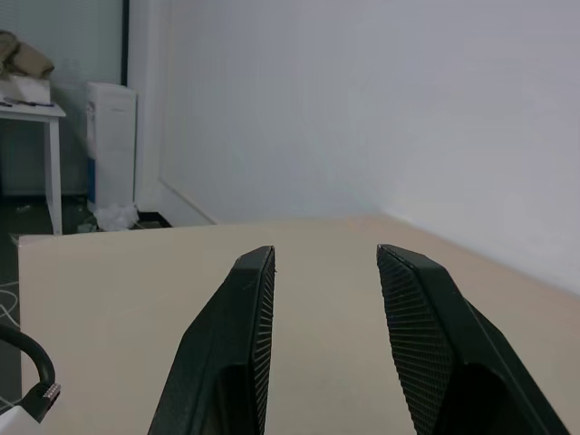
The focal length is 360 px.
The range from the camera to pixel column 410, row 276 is 3.0 in.
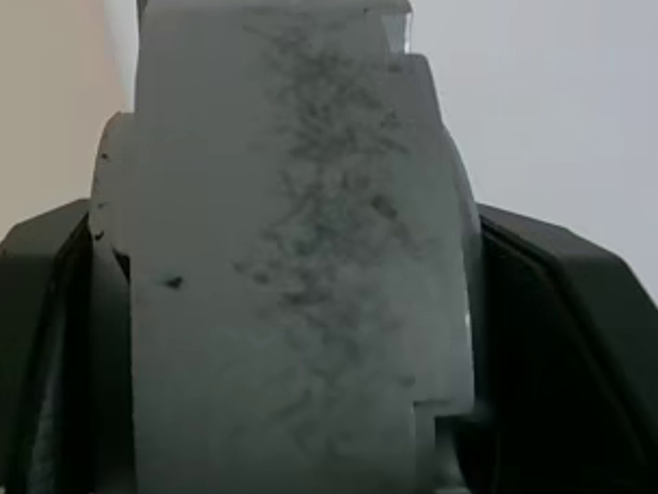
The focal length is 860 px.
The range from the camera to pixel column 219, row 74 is 3.2 in.
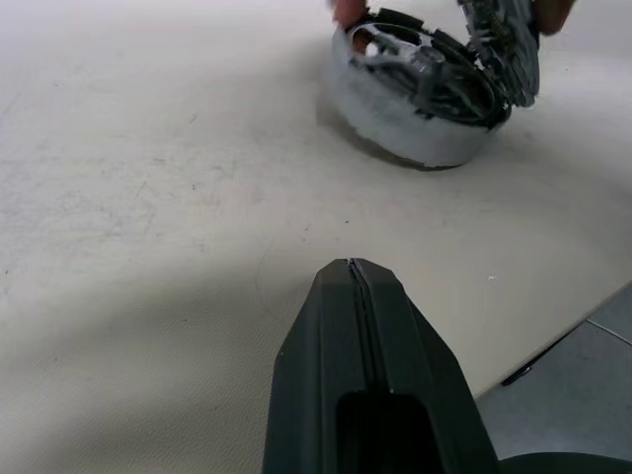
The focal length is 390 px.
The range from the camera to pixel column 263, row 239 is 4.8 in.
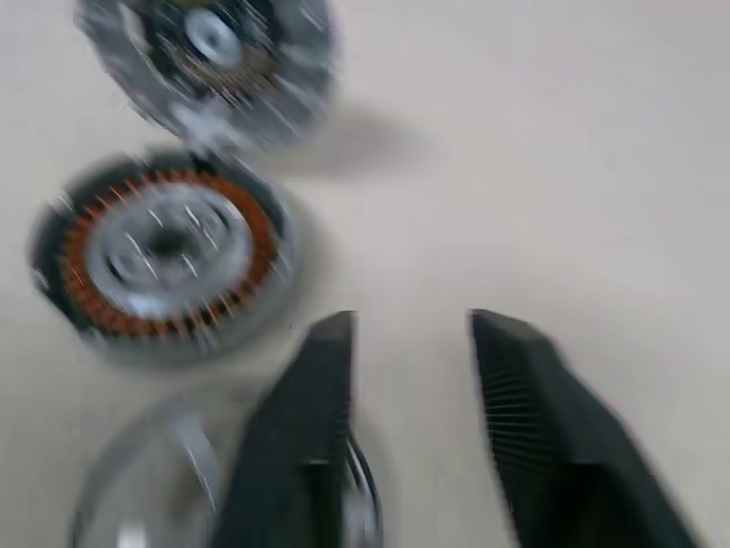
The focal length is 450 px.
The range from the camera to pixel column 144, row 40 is 6.5 in.
